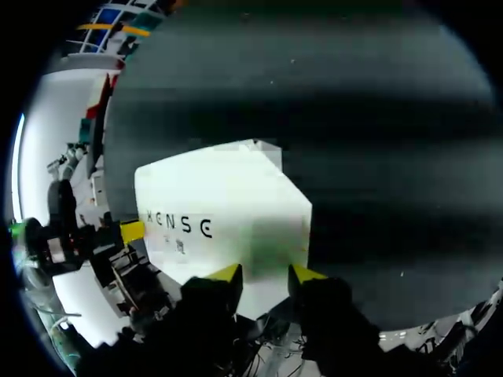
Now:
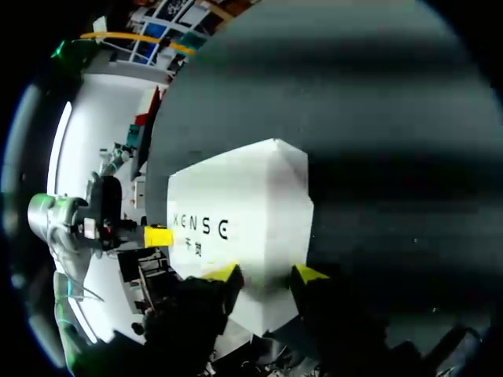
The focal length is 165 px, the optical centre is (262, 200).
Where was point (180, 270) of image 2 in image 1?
[162, 266]
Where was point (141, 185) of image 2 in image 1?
[99, 180]
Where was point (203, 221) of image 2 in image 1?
[182, 219]
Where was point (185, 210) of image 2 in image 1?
[160, 207]
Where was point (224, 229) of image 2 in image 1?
[207, 228]
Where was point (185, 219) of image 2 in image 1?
[160, 217]
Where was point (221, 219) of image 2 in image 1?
[202, 218]
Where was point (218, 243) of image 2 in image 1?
[202, 241]
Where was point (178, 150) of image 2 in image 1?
[138, 143]
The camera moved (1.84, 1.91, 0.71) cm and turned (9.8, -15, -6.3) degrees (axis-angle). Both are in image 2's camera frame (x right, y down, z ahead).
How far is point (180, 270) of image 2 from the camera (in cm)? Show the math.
In image 1: (162, 266)
Lens distortion: too large to triangulate
Estimated depth ≈ 20.9 cm
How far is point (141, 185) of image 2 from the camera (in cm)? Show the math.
In image 1: (99, 180)
Lens distortion: too large to triangulate
Estimated depth ≈ 206.9 cm
